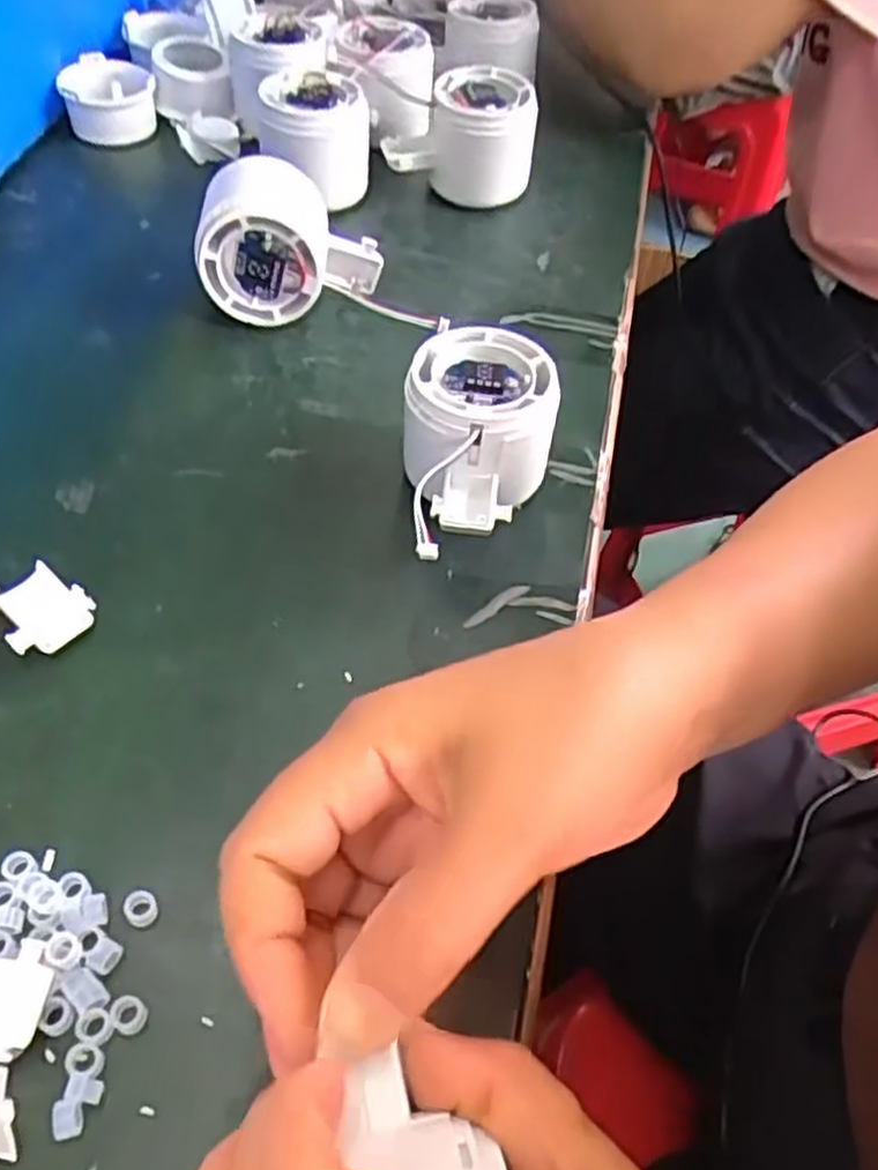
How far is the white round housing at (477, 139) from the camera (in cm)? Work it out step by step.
Edges: (483, 66), (483, 209)
Real span: about 8.2 cm
Apparent span = 209 - 66 = 143 px
Focal length: about 860 px
Distance from the camera = focal length * real span / apparent span = 860 * 8.2 / 143 = 49.3 cm
